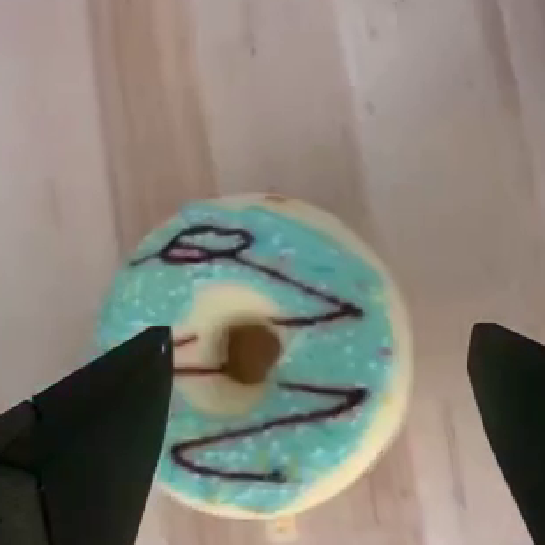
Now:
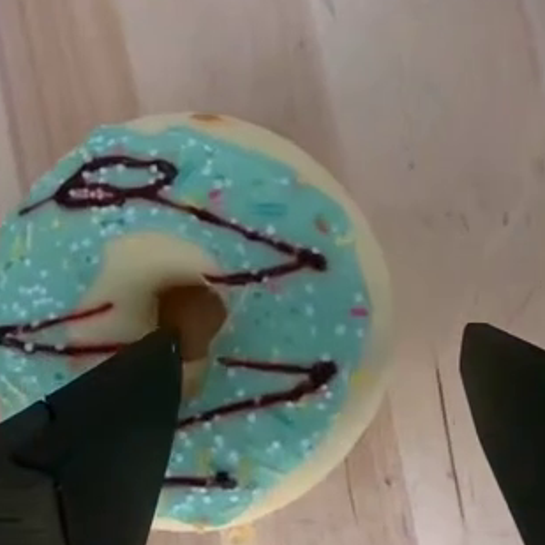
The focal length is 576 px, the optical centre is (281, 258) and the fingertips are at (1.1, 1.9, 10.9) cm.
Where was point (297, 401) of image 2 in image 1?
[336, 417]
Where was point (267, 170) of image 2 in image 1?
[322, 242]
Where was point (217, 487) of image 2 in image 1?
[272, 482]
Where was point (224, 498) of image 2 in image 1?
[277, 491]
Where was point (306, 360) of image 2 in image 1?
[345, 386]
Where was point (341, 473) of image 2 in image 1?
[365, 485]
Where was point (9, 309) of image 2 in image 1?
[120, 337]
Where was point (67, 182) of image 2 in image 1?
[170, 243]
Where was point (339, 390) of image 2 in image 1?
[368, 411]
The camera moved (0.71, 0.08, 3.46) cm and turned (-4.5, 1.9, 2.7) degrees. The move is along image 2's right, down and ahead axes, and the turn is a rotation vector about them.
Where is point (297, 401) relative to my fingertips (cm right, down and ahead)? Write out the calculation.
Match in image 1: (336, 417)
Lens distortion: small
Without the rotation = (336, 417) rotated by (4.5, -1.9, -2.7) degrees = (322, 367)
Disparity in y = 367 - 401 = -34 px
Pixels from centre = 367 - 258 = 109 px
Depth = (focal length · move down - pixels from centre · move ahead) / disparity = (576 · 0.08 - 109 · 3.46) / (-34) = (46.08 - 377.14) / (-34) = -331.06 / (-34) = 9.7 cm
Right of the camera = (x - centre x) · depth / focal length = (297 - 281) · 9.7 / 576 = 0.3 cm
Down from the camera = (y - centre y) · depth / focal length = (401 - 258) · 9.7 / 576 = 2.4 cm
Offset = (right, down, depth) - fingertips = (0.3, 2.4, 9.7) - (1.1, 1.9, 10.9) = (-0.8, 0.5, -1.2) cm
If I closed now, would that point be between the fingertips? yes
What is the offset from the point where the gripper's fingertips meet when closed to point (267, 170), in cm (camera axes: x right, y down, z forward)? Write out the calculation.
Match in image 1: (322, 242)
Lens distortion: small
Without the rotation = (322, 242) rotated by (4.5, -1.9, -2.7) degrees = (301, 195)
Disparity in x = 301 - 267 = 34 px
Pixels from centre = 301 - 281 = 20 px
Depth = (focal length · move right - pixels from centre · move ahead) / disparity = (576 · 0.71 - 20 · 3.46) / 34 = (408.96 - 69.2) / 34 = 339.76 / 34 = 10.0 cm
Right of the camera = (x - centre x) · depth / focal length = (267 - 281) · 10.0 / 576 = -0.2 cm
Down from the camera = (y - centre y) · depth / focal length = (170 - 258) · 10.0 / 576 = -1.5 cm
Offset = (right, down, depth) - fingertips = (-0.2, -1.5, 10.0) - (1.1, 1.9, 10.9) = (-1.3, -3.4, -0.9) cm
If I closed now, would that point be between the fingertips? no
